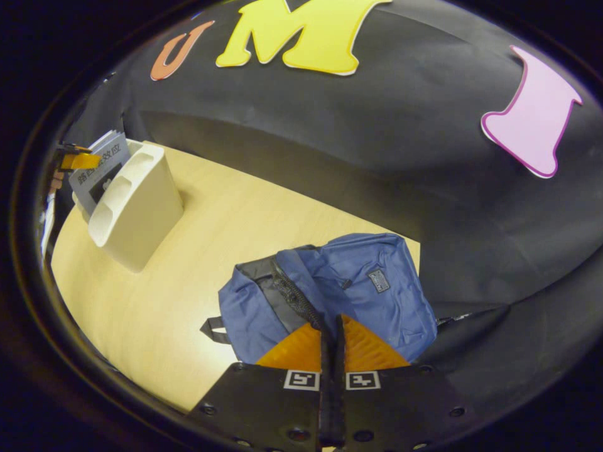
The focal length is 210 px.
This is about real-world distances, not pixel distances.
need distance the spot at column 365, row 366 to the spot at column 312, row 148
38.9 centimetres.
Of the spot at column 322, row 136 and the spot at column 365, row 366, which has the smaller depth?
The spot at column 365, row 366.
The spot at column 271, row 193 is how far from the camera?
49.6 centimetres.
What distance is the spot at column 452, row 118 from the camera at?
20.1 centimetres.
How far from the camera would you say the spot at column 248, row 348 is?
26.5 centimetres.
